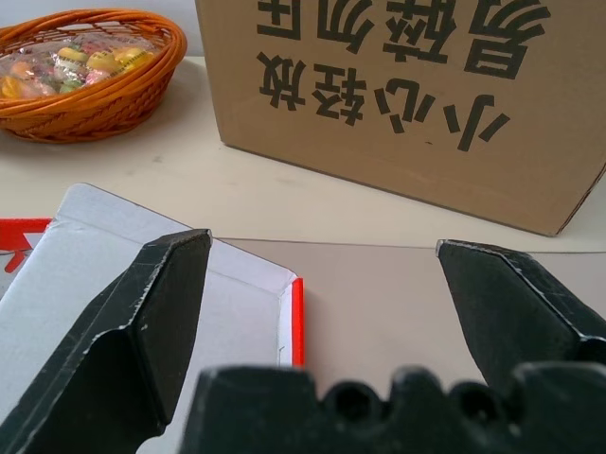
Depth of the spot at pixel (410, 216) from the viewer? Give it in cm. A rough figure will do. Somewhere near 32 centimeters.
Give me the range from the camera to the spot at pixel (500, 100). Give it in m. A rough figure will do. 0.25 meters, roughly.
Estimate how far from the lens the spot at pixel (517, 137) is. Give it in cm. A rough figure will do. I'd estimate 26 centimeters.
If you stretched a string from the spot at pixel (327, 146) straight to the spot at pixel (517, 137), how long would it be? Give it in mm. 150 millimeters
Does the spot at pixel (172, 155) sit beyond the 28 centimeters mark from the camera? yes
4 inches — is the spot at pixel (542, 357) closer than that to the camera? yes
